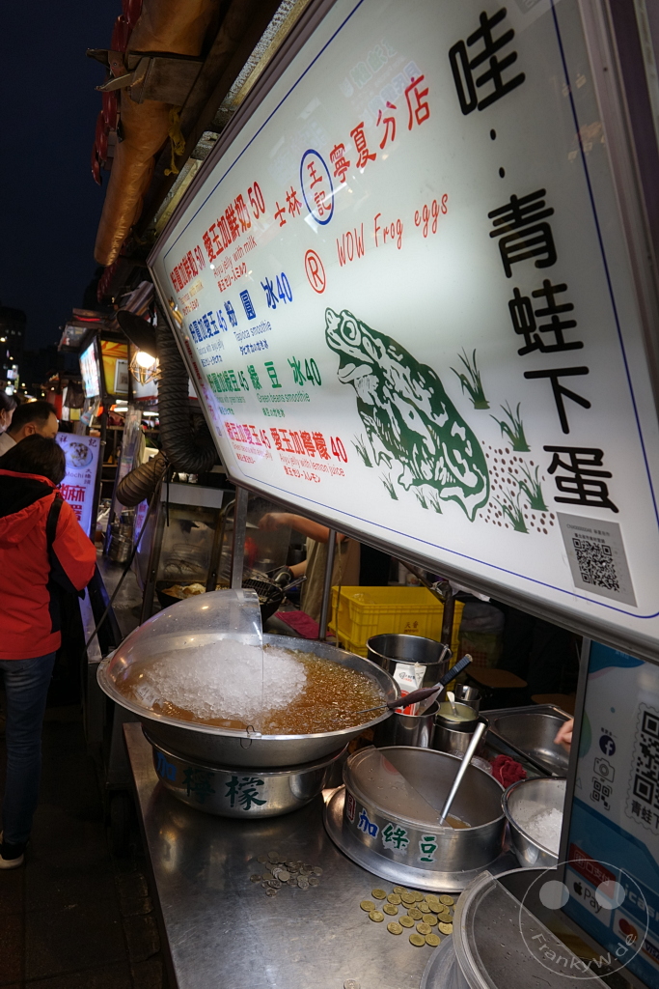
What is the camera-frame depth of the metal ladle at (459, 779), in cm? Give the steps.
Opposite edges: (483, 722), (439, 823)
Real size across the line of sight: about 26.9 cm
Size in the image = sqrt((483 - 439)^2 + (823 - 722)^2) = 110 px
Focal length: about 660 px
Depth = focal length * real size / size in the image = 660 * 26.9 / 110 = 161.4 cm
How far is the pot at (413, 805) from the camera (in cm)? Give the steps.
Opposite edges: (343, 813), (504, 813)
Real size across the line of sight: about 37.1 cm
Size in the image = 504 - 343 = 161 px
Depth = focal length * real size / size in the image = 660 * 37.1 / 161 = 152.1 cm
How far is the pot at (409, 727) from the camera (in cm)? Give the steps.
Opposite edges: (372, 728), (434, 728)
Real size across the line of sight: about 17.5 cm
Size in the image = 434 - 372 = 62 px
Depth = focal length * real size / size in the image = 660 * 17.5 / 62 = 186.3 cm
